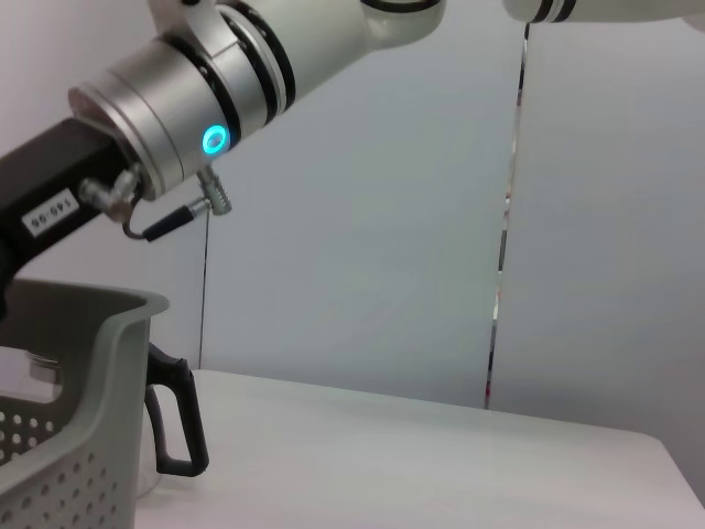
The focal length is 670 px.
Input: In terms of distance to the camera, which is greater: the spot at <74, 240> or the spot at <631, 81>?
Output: The spot at <631, 81> is further.
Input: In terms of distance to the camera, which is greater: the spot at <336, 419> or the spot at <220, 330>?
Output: The spot at <220, 330> is further.
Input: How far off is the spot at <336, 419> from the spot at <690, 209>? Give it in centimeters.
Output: roughly 48.7 cm
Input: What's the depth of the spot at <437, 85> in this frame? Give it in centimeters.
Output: The spot at <437, 85> sits about 83.6 cm away.
